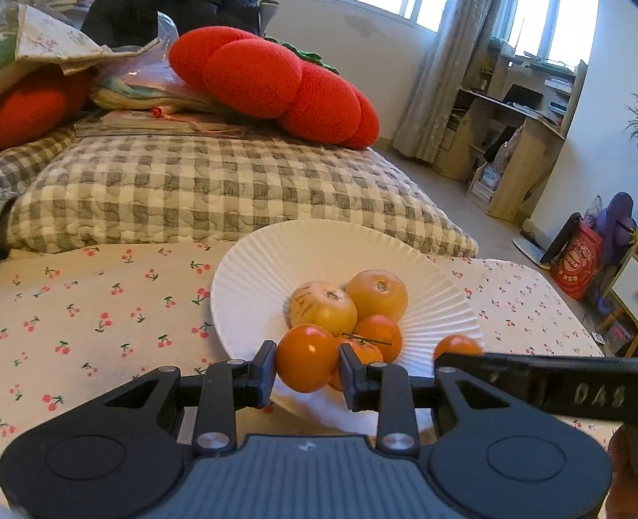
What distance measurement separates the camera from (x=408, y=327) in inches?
10.09

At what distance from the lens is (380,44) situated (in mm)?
1875

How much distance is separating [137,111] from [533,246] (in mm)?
1953

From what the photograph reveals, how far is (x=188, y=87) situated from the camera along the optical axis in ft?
1.40

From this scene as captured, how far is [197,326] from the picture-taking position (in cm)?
22.4

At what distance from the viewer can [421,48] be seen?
76.17 inches

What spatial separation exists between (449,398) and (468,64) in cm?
271.5

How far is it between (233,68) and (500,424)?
16.34 inches

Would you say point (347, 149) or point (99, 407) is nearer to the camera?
point (99, 407)

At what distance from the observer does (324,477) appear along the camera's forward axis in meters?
0.05

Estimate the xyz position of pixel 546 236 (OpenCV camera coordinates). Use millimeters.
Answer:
(1418, -166, 1574)

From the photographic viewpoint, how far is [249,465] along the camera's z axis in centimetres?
5.0

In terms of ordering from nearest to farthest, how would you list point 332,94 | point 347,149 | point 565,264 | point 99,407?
point 99,407 < point 332,94 < point 347,149 < point 565,264

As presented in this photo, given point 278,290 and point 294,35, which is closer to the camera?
point 278,290

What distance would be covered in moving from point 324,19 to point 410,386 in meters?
2.35

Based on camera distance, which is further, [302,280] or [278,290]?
[302,280]

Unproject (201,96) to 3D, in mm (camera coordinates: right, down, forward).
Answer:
(-183, -263, 428)

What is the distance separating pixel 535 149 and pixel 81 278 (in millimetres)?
2158

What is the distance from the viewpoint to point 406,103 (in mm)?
2174

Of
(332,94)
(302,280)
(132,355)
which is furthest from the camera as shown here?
(332,94)

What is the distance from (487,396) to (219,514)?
0.07 m

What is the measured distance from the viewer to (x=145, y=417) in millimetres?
59

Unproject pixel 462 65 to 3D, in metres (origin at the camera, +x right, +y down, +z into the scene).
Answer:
(1.065, -1.434, 1.815)
